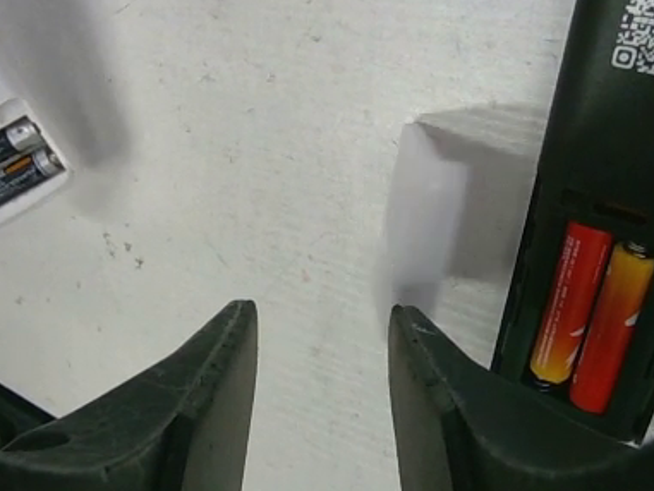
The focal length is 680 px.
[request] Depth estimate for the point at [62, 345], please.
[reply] Approx. 31 centimeters
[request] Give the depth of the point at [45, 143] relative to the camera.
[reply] Approx. 22 centimeters
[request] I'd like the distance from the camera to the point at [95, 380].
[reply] Approx. 31 centimeters
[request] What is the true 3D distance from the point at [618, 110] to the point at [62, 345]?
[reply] Approx. 27 centimeters
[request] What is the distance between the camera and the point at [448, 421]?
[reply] Approx. 8 centimeters
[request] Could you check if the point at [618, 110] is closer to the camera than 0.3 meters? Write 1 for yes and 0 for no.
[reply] 1
